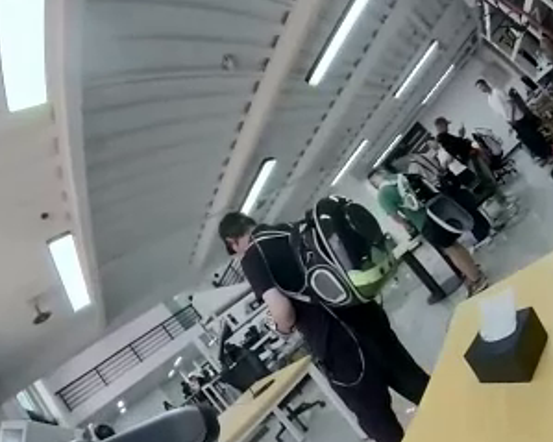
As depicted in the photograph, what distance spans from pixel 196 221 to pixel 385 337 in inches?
122.52

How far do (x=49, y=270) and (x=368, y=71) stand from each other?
183.50 inches

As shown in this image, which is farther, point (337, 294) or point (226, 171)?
point (226, 171)

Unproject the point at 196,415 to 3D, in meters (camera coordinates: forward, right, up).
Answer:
(0.121, -0.041, -0.103)

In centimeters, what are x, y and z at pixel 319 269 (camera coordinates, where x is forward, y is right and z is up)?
(104.3, 16.1, -17.4)

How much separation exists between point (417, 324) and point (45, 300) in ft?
13.30

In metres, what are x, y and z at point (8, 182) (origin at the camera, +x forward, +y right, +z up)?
(1.370, -1.681, 0.380)

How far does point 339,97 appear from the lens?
428.1cm

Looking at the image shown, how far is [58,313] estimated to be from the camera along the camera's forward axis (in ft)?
8.20

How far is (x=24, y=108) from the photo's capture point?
98.4cm

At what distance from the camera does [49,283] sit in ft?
7.07

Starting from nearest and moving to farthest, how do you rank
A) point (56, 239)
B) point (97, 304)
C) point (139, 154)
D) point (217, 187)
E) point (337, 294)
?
point (337, 294), point (56, 239), point (139, 154), point (97, 304), point (217, 187)

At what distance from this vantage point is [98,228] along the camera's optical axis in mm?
2361

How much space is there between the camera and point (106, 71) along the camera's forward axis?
61.63 inches

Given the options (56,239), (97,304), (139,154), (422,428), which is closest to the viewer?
(422,428)

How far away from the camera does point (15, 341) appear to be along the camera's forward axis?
2.10 metres

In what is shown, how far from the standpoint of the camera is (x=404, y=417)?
1.53 meters

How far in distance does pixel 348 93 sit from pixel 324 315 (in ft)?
12.88

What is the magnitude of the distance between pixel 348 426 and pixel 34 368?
12.710 feet

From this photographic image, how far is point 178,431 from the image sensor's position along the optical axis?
114 millimetres

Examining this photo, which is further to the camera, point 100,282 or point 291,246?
point 100,282

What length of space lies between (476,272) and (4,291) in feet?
14.89

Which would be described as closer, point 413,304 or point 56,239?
point 56,239
